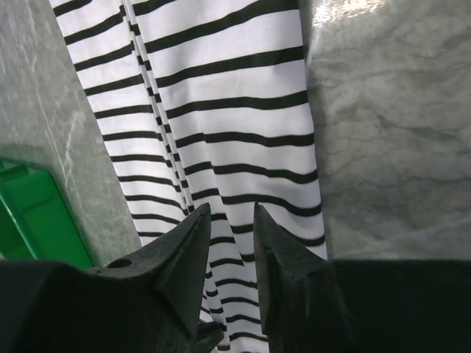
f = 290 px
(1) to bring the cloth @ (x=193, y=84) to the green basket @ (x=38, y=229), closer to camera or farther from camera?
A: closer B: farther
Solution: B
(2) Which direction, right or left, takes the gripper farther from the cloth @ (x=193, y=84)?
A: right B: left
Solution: A
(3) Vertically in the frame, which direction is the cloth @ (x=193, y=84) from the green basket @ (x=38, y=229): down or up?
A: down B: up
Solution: B
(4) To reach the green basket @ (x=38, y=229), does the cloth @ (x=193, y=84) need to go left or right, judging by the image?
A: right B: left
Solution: B
